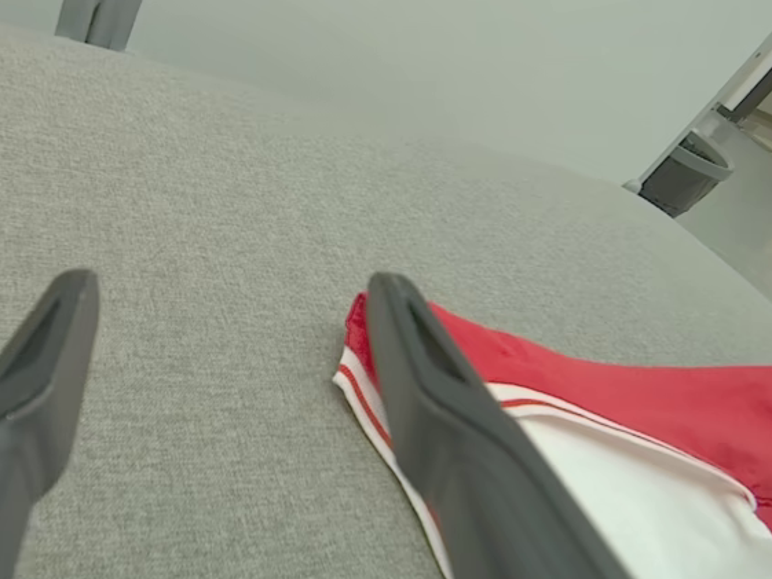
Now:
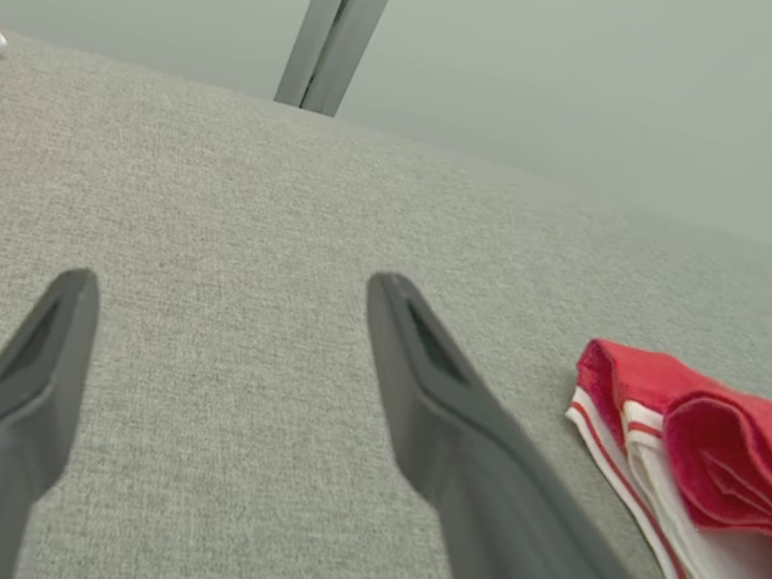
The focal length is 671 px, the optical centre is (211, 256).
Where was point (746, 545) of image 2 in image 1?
hidden
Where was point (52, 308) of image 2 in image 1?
on the gripper
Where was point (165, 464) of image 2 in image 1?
out of view
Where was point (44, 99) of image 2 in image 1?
out of view
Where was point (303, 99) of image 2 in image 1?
[91, 24]
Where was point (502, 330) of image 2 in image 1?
[270, 291]
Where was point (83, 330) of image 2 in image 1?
on the gripper
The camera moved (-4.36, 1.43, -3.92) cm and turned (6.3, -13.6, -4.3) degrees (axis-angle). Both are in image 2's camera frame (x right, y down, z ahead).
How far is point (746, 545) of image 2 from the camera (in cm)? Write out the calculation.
Same point in image 1: hidden, so can't triangulate
Depth ≈ 21.7 cm
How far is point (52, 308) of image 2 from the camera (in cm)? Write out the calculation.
Same point in image 1: it moves with the camera, so can't triangulate
Depth ≈ 9.6 cm
